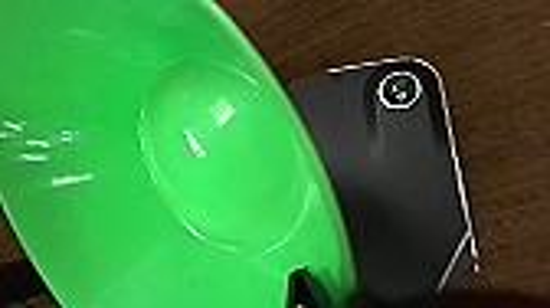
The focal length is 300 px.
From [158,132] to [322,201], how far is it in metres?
0.124

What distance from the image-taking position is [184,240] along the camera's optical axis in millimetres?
193

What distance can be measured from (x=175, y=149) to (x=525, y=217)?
2.179ft

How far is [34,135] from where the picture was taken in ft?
0.567

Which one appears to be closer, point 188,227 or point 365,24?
point 188,227

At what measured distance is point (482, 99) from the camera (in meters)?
0.584

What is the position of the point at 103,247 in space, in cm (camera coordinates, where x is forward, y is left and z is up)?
(18.2, 10.5, -5.8)

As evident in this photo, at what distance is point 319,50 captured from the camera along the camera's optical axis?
74.0 centimetres

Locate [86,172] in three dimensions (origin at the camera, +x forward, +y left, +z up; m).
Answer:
(0.184, 0.117, -0.011)

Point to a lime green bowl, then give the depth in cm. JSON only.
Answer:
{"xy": [165, 149], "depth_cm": 18.6}

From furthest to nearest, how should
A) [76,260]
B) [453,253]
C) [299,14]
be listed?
[299,14]
[453,253]
[76,260]

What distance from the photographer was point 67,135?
0.596ft

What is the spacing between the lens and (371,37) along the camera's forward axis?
68.7cm

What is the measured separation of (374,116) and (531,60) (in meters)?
0.384

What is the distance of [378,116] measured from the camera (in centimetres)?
45.1

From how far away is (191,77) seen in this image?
170mm

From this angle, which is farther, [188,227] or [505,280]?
[505,280]
